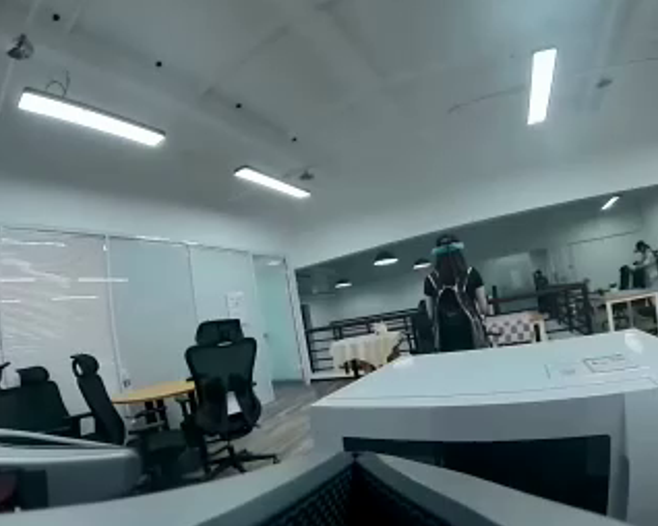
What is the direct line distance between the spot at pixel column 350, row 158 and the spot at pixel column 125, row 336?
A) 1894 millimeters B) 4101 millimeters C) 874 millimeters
B
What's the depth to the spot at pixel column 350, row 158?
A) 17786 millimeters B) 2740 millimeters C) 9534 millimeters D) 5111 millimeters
D
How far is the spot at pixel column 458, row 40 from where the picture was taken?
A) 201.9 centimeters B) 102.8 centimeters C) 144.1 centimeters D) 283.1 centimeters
D
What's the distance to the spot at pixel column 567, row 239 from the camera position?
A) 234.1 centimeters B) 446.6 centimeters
B
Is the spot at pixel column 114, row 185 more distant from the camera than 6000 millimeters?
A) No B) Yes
A
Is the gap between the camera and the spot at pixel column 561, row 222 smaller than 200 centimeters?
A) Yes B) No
B
